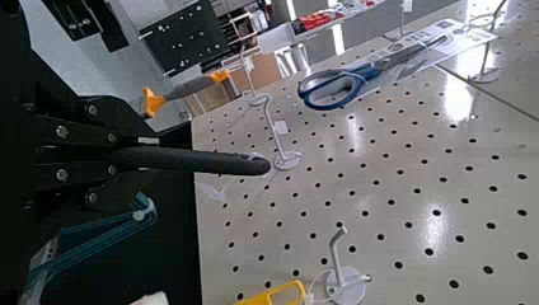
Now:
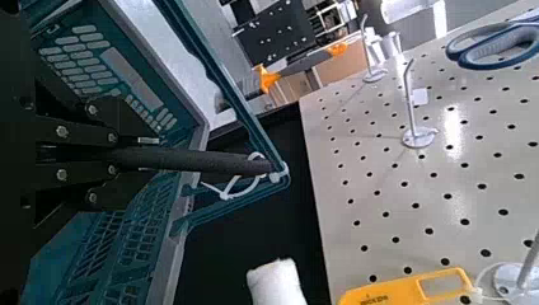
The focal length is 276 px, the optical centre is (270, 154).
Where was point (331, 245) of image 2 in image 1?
[207, 269]
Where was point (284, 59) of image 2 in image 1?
[198, 65]
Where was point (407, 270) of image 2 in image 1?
[267, 284]
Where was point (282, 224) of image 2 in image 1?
[167, 251]
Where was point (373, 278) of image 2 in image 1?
[240, 296]
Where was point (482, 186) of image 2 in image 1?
[328, 203]
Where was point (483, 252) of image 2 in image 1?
[323, 260]
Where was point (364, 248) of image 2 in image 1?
[235, 268]
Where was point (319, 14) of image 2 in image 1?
[232, 22]
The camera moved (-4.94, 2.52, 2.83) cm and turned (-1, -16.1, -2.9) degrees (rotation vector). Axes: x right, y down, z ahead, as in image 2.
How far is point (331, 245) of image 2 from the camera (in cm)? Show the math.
In image 1: (207, 269)
Lens distortion: small
Corrected for the turn = (207, 269) rotated by (1, 16.1, 2.9) degrees = (280, 259)
Parallax in x = 280 - 331 = -51 px
Pixels from centre = 280 - 270 = 10 px
Depth = (focal length * move right - pixels from centre * move ahead) / parallax = (276 * (-4.94) - 10 * 2.83) / (-51) = (-1363.44 - 28.3) / (-51) = -1391.74 / (-51) = 27.3 cm
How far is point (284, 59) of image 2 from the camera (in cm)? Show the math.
In image 1: (198, 65)
Lens distortion: small
Corrected for the turn = (198, 65) rotated by (1, 16.1, 2.9) degrees = (281, 61)
Parallax in x = 281 - 284 = -3 px, too small to triangulate
Depth by eye: about 475.9 cm
